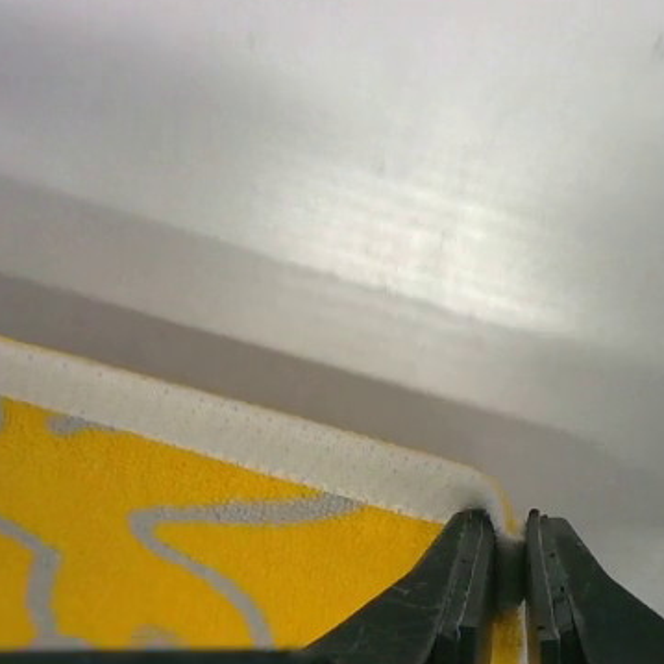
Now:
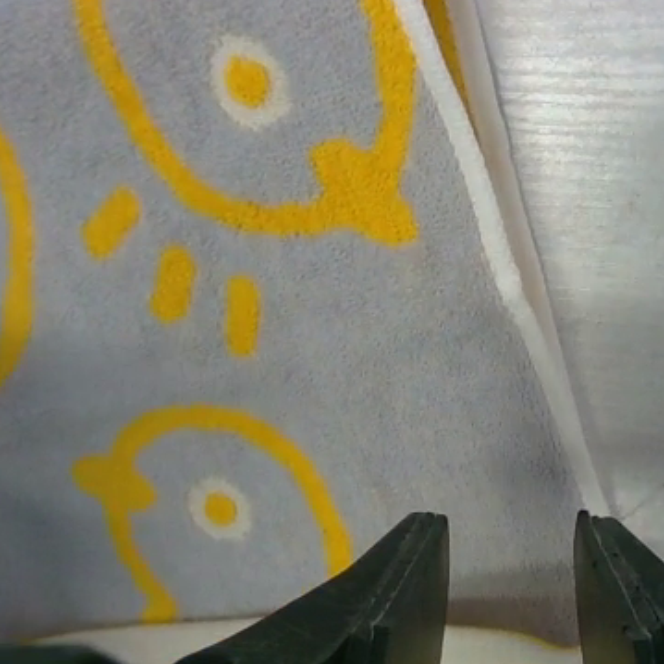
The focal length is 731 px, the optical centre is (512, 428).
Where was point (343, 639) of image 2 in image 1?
on the gripper
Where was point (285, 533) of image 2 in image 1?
out of view
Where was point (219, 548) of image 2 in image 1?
out of view
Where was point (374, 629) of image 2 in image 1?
on the gripper
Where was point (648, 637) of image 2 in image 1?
on the gripper
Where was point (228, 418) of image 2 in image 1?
out of view
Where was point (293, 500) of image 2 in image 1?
out of view
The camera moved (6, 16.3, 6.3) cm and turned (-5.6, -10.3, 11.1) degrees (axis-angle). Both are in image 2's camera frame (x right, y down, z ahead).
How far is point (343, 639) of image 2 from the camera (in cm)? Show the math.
In image 1: it moves with the camera, so can't triangulate
Estimated depth ≈ 8.0 cm
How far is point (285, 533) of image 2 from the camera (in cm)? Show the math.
In image 1: out of view, so can't triangulate
Estimated depth ≈ 21.1 cm
